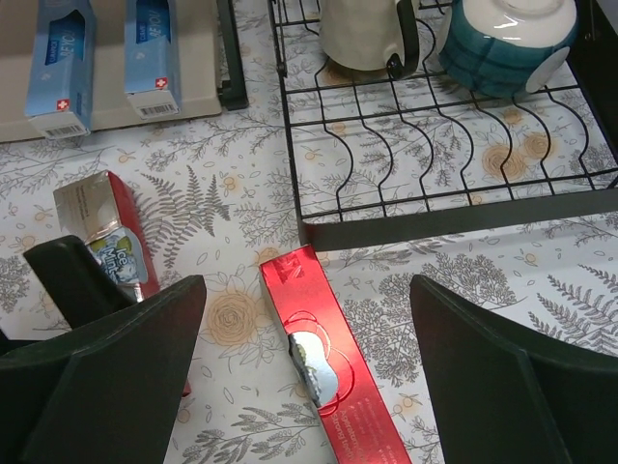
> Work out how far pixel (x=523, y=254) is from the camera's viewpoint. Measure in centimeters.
It's roughly 31.6 centimetres from the lens.
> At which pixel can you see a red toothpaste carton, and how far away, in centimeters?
(x=323, y=328), 25.0 centimetres
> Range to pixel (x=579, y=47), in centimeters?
34.2 centimetres, roughly.
